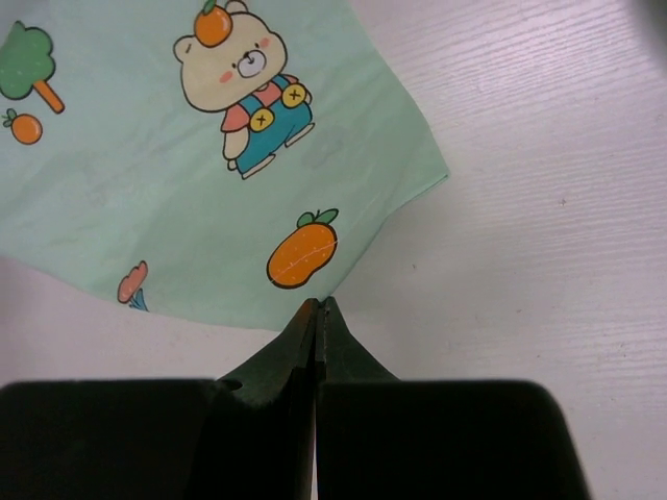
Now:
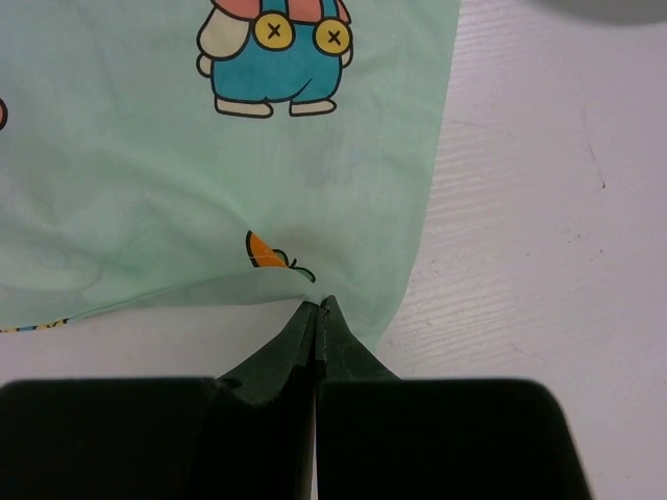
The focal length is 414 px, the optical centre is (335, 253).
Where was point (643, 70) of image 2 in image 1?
out of view
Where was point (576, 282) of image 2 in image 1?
out of view
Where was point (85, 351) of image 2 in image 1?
hidden
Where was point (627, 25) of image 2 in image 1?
out of view
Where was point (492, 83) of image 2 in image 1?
out of view
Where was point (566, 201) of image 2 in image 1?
out of view
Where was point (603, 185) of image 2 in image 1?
out of view
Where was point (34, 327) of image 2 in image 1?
hidden
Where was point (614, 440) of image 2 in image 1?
out of view
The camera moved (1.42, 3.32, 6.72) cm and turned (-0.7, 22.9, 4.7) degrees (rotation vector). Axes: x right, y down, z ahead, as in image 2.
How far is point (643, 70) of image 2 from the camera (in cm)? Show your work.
In image 1: out of view, so can't triangulate
Estimated depth ≈ 18.5 cm
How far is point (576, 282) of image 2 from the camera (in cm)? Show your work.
In image 1: out of view, so can't triangulate
Estimated depth ≈ 20.5 cm
